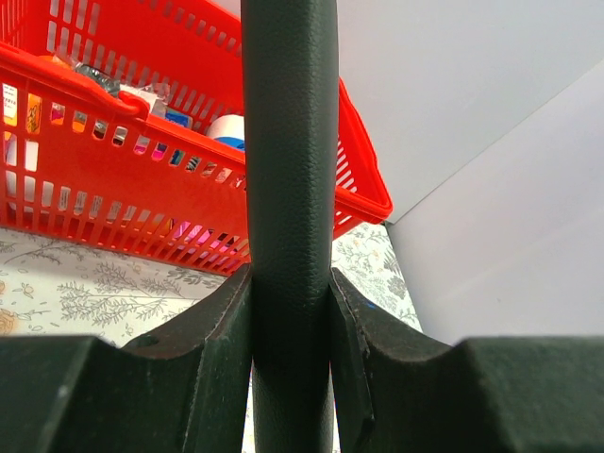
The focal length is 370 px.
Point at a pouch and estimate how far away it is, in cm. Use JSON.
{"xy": [290, 142], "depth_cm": 11.1}
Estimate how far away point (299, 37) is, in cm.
10.7
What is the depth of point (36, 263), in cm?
40.1
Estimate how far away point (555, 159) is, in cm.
67.0
